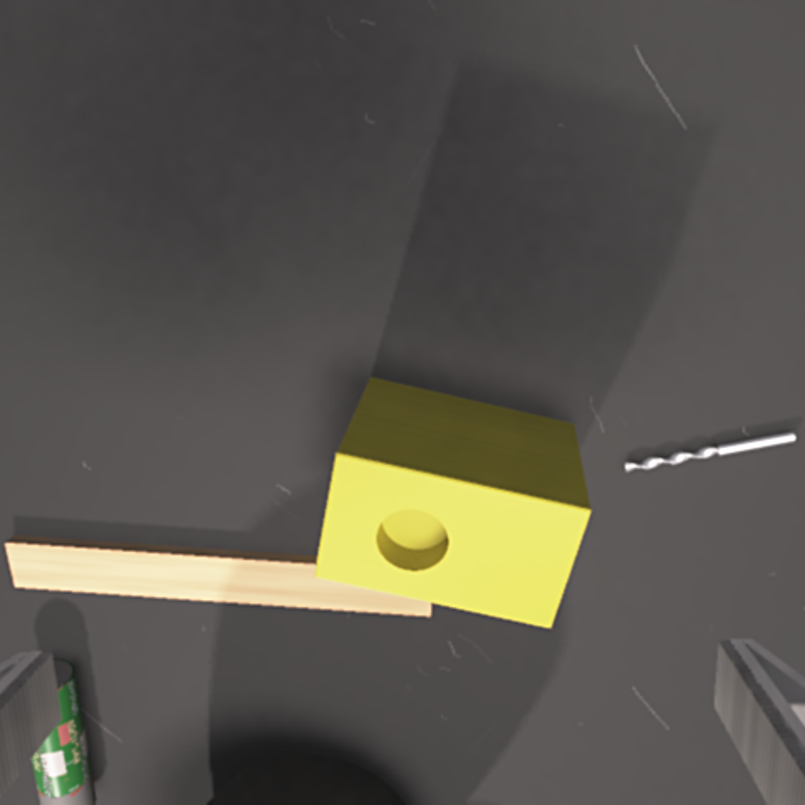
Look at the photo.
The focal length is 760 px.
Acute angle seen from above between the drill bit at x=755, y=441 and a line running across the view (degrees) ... 16
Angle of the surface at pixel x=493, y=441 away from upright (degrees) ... 0
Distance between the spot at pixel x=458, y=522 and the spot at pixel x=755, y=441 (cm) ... 9.8
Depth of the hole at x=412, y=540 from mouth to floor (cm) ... 1.0
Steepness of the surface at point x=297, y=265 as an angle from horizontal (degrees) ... 0
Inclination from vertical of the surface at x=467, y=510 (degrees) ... 90
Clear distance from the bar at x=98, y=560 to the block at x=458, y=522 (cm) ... 2.4
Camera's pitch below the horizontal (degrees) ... 65
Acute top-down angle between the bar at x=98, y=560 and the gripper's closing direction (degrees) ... 3
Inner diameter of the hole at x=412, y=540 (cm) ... 1.8
